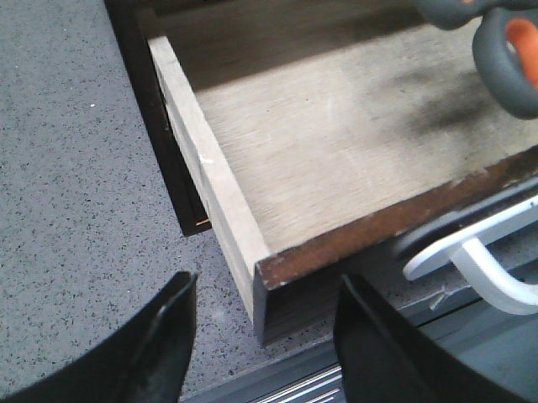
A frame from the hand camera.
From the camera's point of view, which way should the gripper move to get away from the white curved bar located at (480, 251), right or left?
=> Left
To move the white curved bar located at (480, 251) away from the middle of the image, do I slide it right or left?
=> Right
